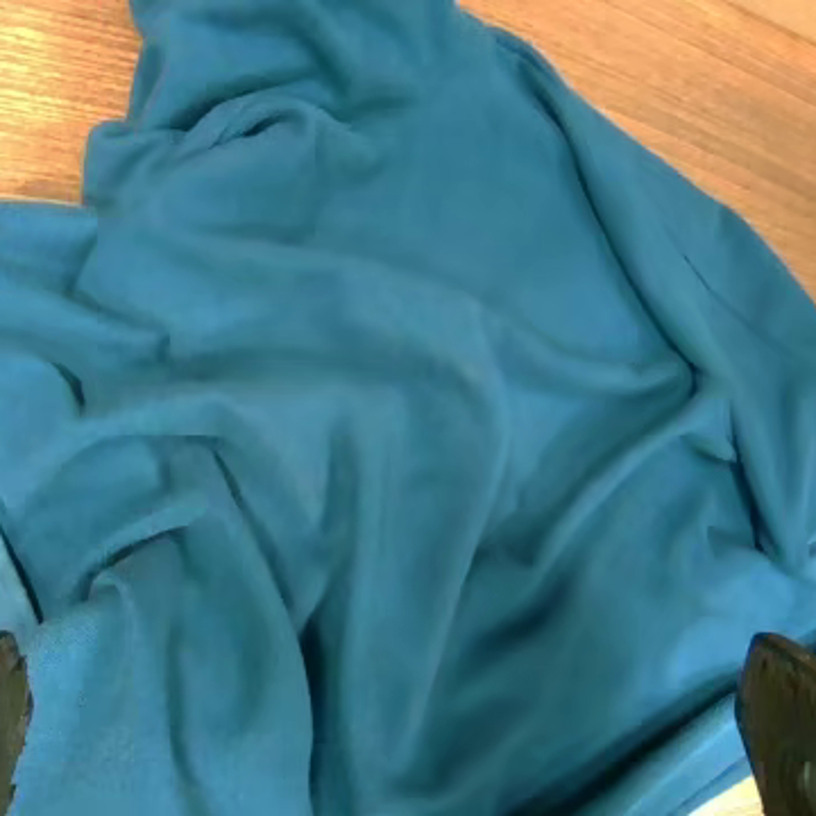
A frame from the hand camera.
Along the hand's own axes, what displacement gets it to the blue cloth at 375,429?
0.5 centimeters to the left / 6.8 centimeters down / 19.6 centimeters forward

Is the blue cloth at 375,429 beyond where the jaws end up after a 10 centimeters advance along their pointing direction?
Yep

